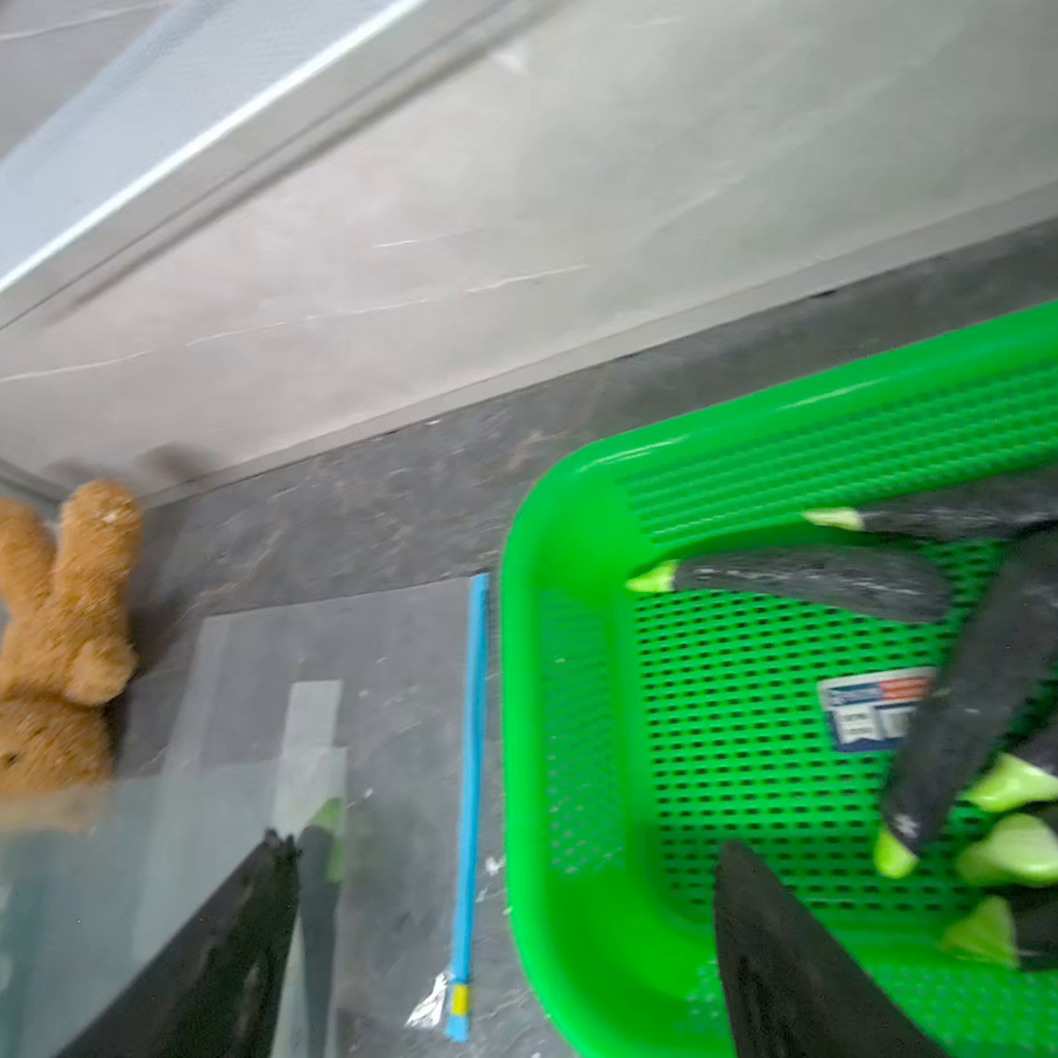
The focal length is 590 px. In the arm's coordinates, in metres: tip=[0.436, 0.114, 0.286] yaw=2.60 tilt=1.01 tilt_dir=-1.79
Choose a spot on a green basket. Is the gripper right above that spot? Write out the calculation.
Green basket: pixel (609, 460)
Going straight down, the gripper lands at: (743, 861)
Error right in the picture ≈ -0.026 m
Error up in the picture ≈ 0.177 m
Picture right, in the arm's axes = (cos(yaw), sin(yaw)) = (cos(2.60), sin(2.60)) = (-0.857, 0.516)
Picture up, in the arm's axes = (-sin(yaw), cos(yaw)) = (-0.516, -0.857)
Move = error right * picture right + error up * picture up = -0.026 * (-0.857, 0.516) + 0.177 * (-0.516, -0.857) = (-0.069, -0.165) m
New position = tip + move = (0.436, 0.114) + (-0.069, -0.165) = (0.367, -0.051) m
Distance to move = sqrt((-0.069)^2 + (-0.165)^2) = 0.179 m
Lined up (within 0.02 m)? 0.179 >= 0.02, so no
